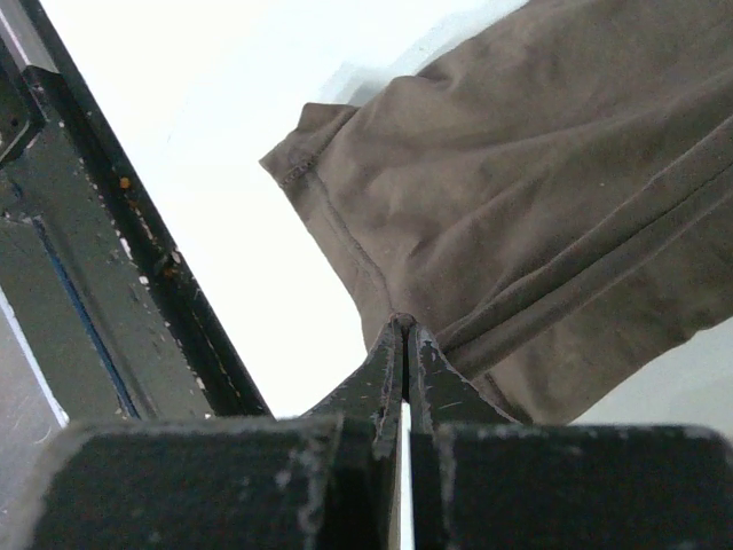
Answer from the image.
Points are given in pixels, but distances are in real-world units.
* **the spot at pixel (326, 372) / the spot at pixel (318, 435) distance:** 25 centimetres
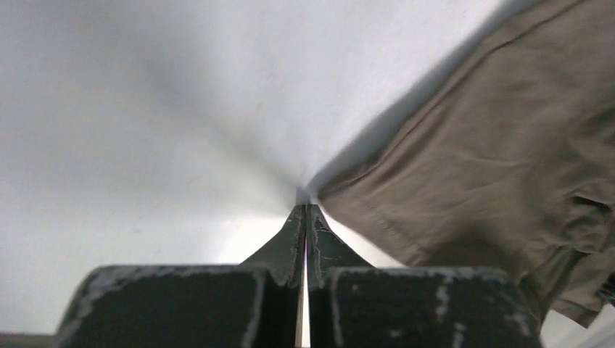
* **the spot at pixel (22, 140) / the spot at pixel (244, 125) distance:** 7 centimetres
